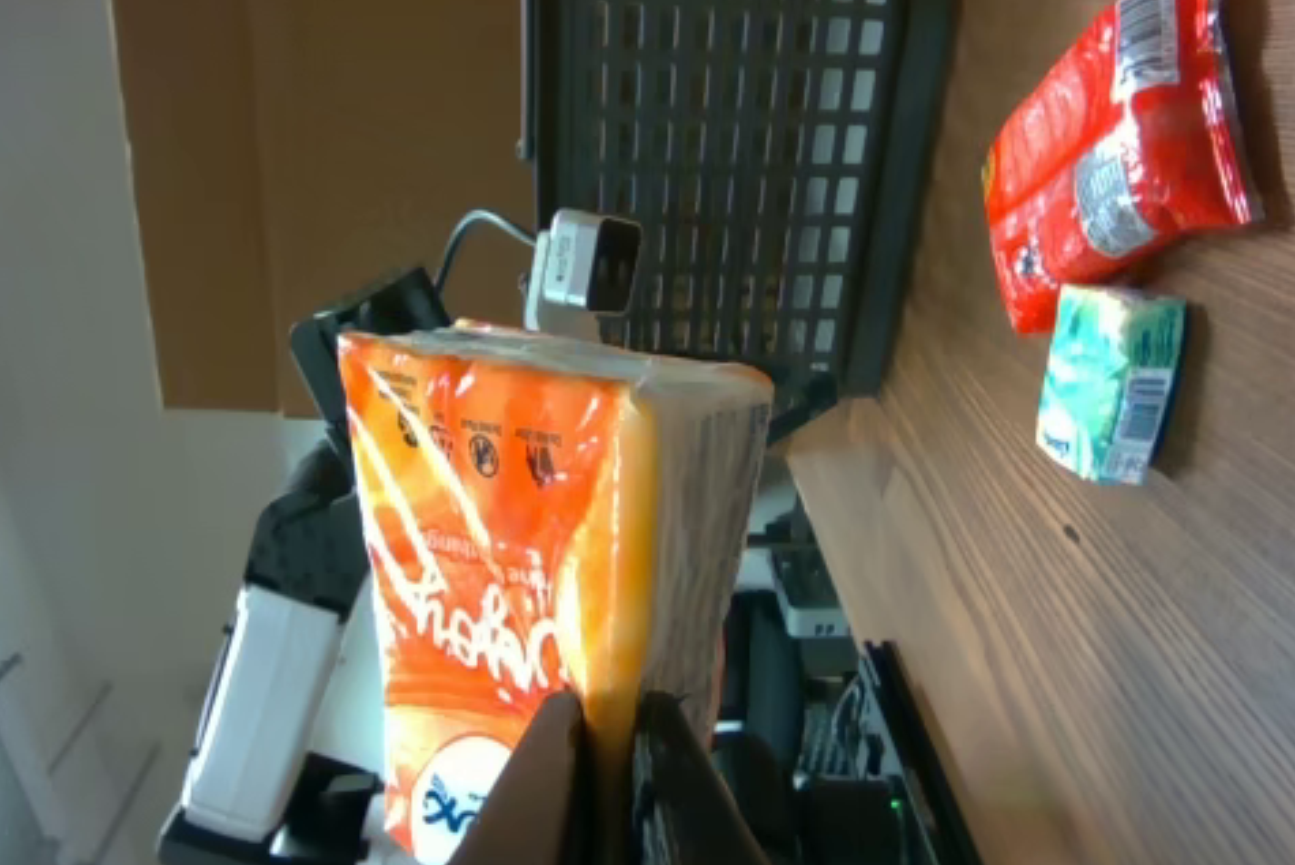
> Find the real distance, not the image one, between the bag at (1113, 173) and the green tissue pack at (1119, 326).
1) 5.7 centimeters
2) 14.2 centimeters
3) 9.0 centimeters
1
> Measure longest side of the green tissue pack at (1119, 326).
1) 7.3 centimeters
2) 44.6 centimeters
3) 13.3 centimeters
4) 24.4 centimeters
1
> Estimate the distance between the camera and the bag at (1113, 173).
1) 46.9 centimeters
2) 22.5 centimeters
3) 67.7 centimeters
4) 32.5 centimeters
4
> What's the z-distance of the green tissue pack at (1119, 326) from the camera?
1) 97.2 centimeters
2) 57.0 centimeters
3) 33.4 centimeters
3
